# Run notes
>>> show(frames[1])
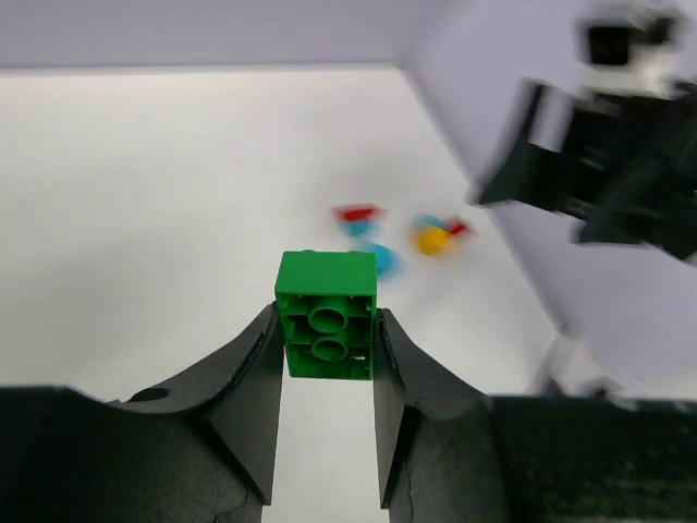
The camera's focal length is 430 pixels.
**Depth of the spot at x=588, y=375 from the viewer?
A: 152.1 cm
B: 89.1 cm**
B: 89.1 cm

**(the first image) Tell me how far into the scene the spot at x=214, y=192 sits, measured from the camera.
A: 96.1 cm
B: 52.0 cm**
B: 52.0 cm

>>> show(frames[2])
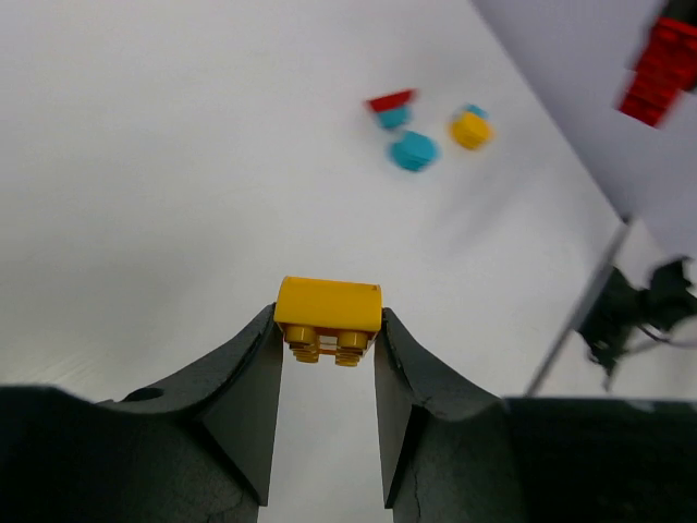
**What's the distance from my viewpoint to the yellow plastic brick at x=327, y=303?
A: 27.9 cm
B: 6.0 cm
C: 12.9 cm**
C: 12.9 cm

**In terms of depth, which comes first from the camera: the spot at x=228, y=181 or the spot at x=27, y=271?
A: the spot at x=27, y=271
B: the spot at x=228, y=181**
A: the spot at x=27, y=271

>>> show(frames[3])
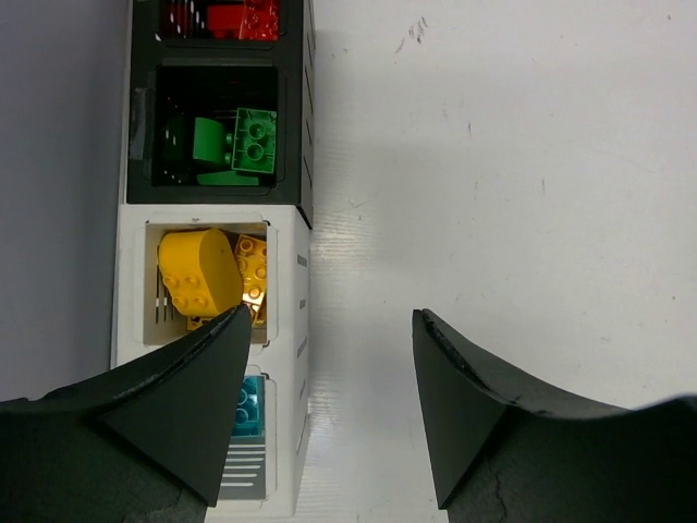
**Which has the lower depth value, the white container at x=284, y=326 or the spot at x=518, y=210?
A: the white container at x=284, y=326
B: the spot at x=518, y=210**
A: the white container at x=284, y=326

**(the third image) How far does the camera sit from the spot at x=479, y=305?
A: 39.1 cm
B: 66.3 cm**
A: 39.1 cm

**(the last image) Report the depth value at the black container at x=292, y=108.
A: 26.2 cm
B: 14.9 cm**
A: 26.2 cm

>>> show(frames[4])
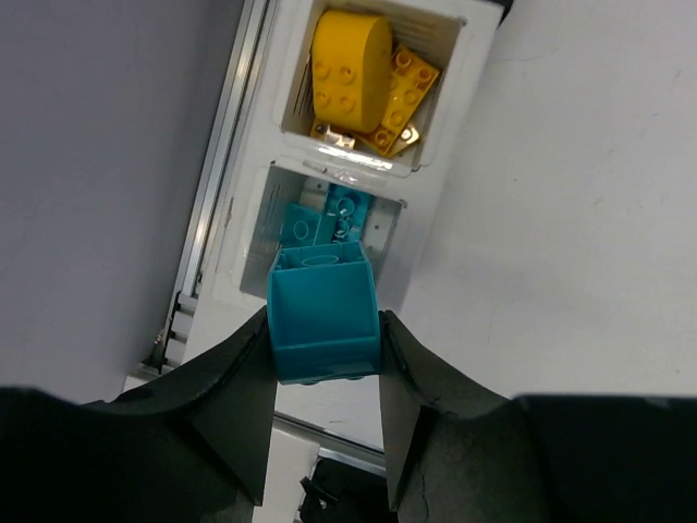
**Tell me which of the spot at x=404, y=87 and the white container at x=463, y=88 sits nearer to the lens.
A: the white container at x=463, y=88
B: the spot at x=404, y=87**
A: the white container at x=463, y=88

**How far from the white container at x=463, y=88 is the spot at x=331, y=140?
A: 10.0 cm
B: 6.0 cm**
A: 10.0 cm

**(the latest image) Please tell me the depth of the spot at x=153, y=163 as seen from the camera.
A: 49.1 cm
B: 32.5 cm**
B: 32.5 cm

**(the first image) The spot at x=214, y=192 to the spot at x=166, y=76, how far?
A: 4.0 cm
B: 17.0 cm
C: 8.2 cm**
B: 17.0 cm

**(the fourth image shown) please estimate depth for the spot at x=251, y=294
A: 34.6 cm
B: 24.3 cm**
B: 24.3 cm

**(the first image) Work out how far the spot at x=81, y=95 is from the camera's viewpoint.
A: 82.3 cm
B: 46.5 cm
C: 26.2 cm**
B: 46.5 cm

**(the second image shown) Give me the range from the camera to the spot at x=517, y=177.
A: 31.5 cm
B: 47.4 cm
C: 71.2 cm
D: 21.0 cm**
C: 71.2 cm

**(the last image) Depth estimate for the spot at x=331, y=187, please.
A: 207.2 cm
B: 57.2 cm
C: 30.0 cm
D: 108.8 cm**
C: 30.0 cm

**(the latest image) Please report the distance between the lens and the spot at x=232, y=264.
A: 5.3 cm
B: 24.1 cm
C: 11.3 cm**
B: 24.1 cm

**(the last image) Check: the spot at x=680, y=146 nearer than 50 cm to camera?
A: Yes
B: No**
A: Yes

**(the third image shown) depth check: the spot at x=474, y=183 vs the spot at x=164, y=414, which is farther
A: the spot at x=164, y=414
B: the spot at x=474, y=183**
B: the spot at x=474, y=183

